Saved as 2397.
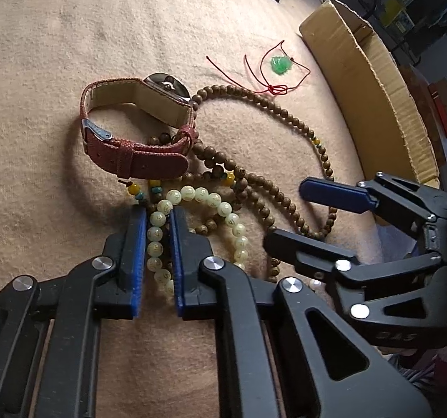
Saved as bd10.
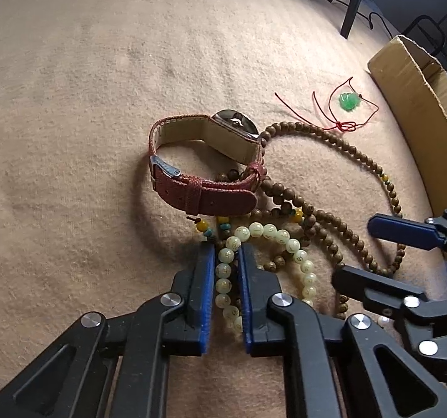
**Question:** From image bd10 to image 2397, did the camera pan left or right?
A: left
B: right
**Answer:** B

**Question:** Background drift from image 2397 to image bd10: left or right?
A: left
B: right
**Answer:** B

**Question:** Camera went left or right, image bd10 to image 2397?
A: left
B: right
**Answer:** B

